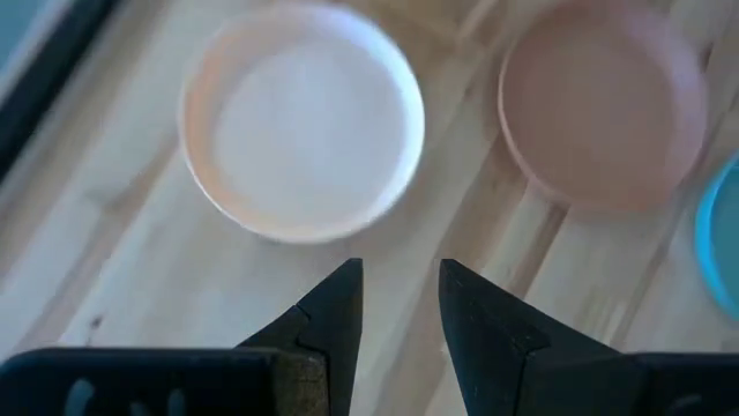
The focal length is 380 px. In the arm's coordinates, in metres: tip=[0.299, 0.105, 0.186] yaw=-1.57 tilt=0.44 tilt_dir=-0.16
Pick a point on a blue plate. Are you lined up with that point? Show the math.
Blue plate: pixel (717, 217)
Where the gripper would land: (366, 256)
Gap right in the image ≈ 0.321 m
Gap up in the image ≈ 0.035 m
Image right, in the arm's axes = (cos(yaw), sin(yaw)) = (cos(-1.57), sin(-1.57)) = (0.001, -1.000)
Image up, in the arm's axes = (-sin(yaw), cos(yaw)) = (1.000, 0.001)
Move = gap right × image right + gap up × image up = 0.321 × (0.001, -1.000) + 0.035 × (1.000, 0.001) = (0.035, -0.321) m
Goal = tip + move = (0.299, 0.105) + (0.035, -0.321) = (0.334, -0.216) m
Distance to move = √(0.035² + (-0.321)²) = 0.323 m
Lined up (within 0.02 m)? 0.323 ≥ 0.02, so no
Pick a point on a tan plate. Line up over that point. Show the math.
Tan plate: pixel (602, 91)
Where the gripper would land: (366, 256)
Gap right in the image ≈ 0.211 m
Gap up in the image ≈ 0.147 m
Image right, in the arm's axes = (cos(yaw), sin(yaw)) = (cos(-1.57), sin(-1.57)) = (0.001, -1.000)
Image up, in the arm's axes = (-sin(yaw), cos(yaw)) = (1.000, 0.001)
Move = gap right × image right + gap up × image up = 0.211 × (0.001, -1.000) + 0.147 × (1.000, 0.001) = (0.147, -0.211) m
Goal = tip + move = (0.299, 0.105) + (0.147, -0.211) = (0.446, -0.106) m
Distance to move = √(0.147² + (-0.211)²) = 0.257 m
Already lined up (within 0.02 m)? 0.257 ≥ 0.02, so no
